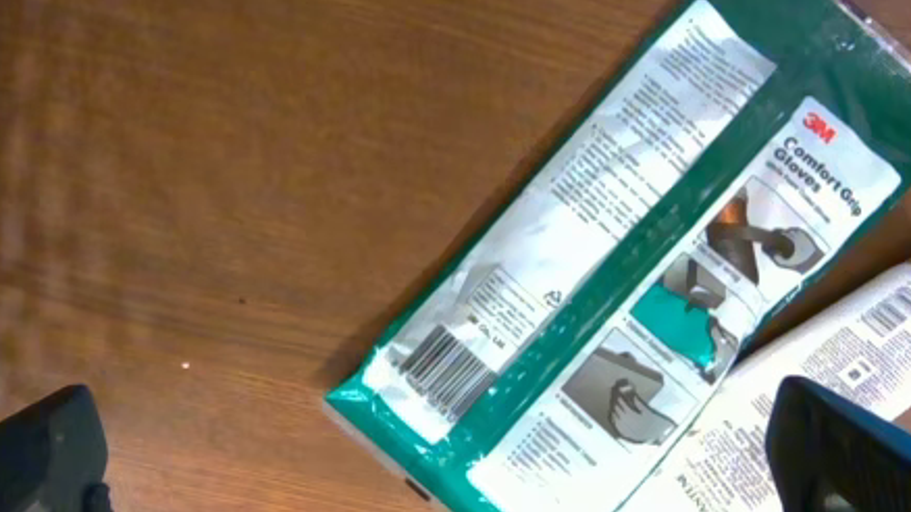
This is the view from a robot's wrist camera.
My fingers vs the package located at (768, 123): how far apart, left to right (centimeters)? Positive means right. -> 16
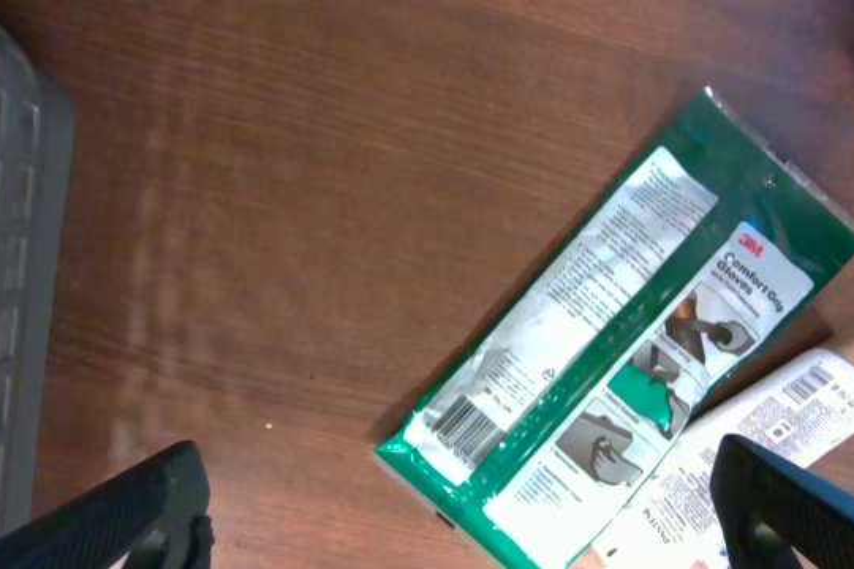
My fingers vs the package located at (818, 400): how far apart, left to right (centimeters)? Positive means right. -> 21
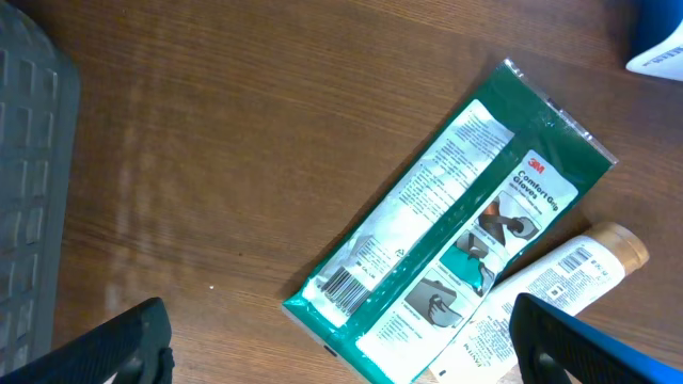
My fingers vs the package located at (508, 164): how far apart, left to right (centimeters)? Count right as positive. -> 15
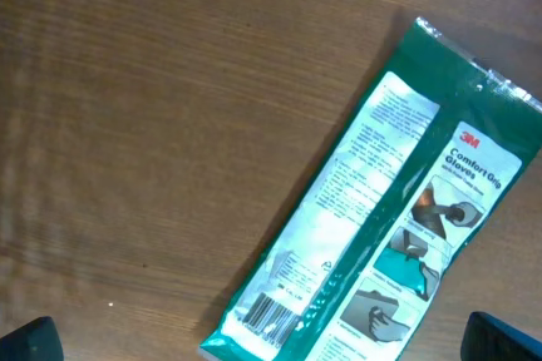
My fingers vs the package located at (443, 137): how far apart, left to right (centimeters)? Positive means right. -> 14
